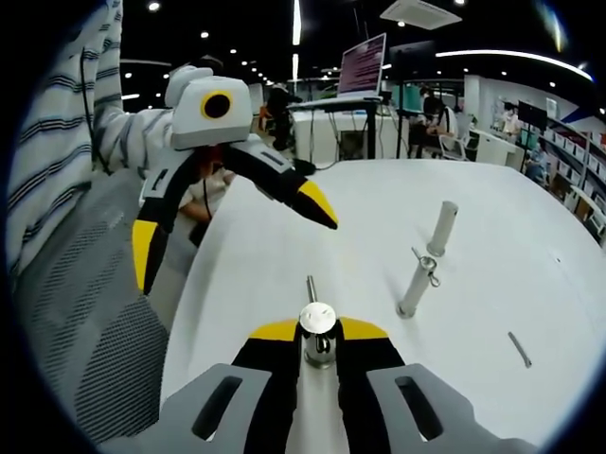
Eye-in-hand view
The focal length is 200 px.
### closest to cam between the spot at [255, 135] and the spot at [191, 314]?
The spot at [191, 314]

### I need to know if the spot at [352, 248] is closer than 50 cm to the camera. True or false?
True

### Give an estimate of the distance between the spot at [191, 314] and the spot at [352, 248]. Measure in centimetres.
19.5 cm

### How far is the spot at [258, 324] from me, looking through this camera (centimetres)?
16.0 cm

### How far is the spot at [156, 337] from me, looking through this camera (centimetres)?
14.7 cm

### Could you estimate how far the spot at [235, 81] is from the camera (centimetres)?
12.5 cm

